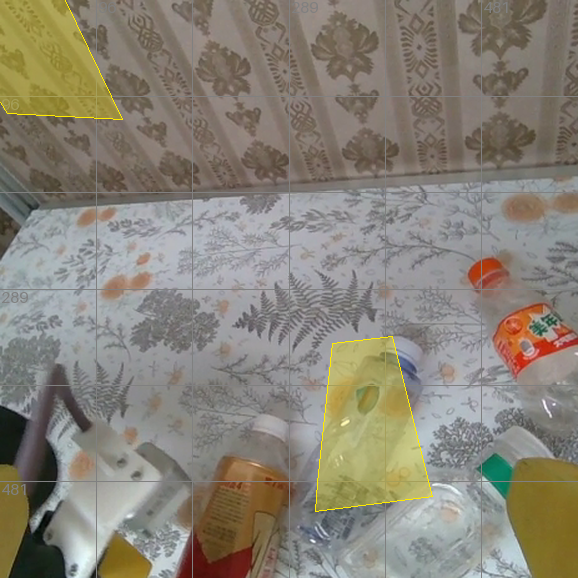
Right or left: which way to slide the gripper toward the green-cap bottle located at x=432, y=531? Right.
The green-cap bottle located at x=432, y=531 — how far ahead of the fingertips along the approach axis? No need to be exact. 19 cm.
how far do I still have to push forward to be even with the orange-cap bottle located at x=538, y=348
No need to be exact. 24 cm.
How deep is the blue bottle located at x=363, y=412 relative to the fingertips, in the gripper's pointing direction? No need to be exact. 26 cm.
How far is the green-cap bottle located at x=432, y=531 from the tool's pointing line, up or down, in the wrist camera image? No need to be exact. Down 24 cm.
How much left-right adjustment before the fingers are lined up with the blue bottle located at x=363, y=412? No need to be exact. Right 9 cm.
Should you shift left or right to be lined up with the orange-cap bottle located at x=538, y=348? Right.
